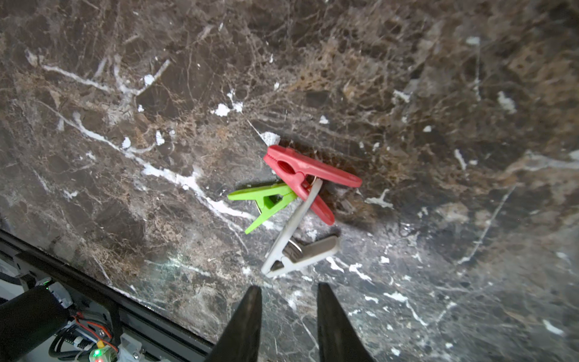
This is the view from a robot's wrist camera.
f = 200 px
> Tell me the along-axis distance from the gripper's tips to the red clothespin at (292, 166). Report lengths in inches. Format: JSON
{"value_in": 1.7}
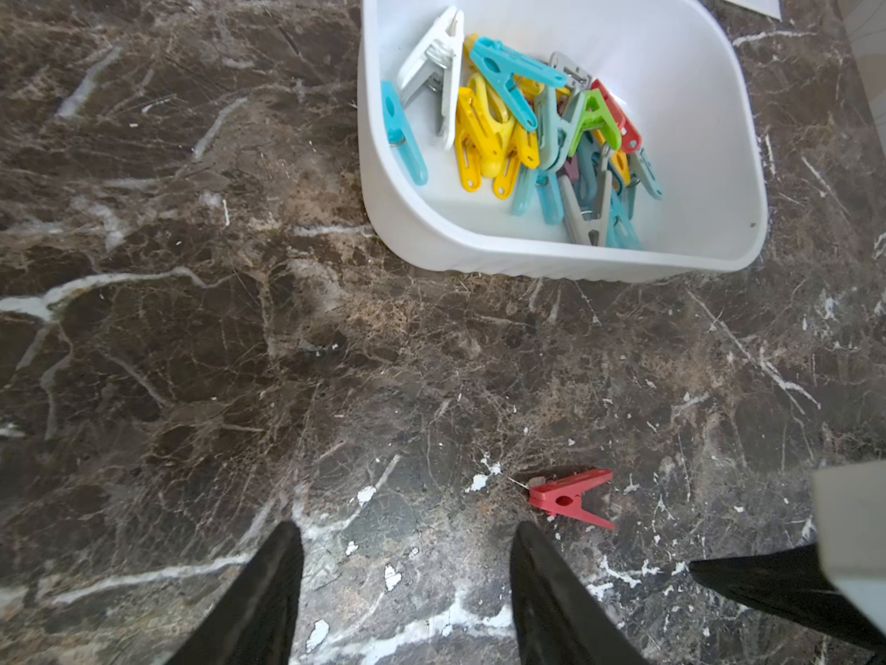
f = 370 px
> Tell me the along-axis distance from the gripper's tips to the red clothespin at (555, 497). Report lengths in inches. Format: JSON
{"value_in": 3.2}
